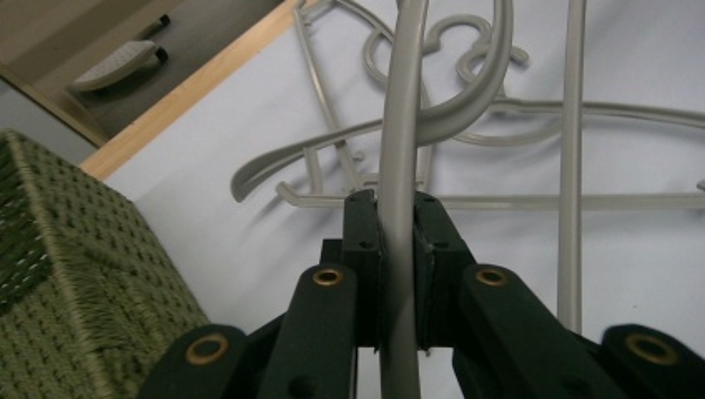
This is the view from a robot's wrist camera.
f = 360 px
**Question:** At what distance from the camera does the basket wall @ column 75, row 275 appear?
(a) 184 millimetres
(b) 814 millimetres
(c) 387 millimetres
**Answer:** (a)

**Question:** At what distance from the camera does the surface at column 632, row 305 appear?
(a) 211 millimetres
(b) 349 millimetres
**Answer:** (a)

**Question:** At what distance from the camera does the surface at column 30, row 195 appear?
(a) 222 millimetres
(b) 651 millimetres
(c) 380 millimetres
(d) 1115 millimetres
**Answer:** (a)

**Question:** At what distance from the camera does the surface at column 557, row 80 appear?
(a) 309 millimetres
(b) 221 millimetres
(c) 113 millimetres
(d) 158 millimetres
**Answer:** (a)

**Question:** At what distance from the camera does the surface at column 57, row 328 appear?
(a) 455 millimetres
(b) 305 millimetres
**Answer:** (b)

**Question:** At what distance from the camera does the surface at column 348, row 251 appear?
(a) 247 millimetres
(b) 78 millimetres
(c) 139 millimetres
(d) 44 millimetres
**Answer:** (b)

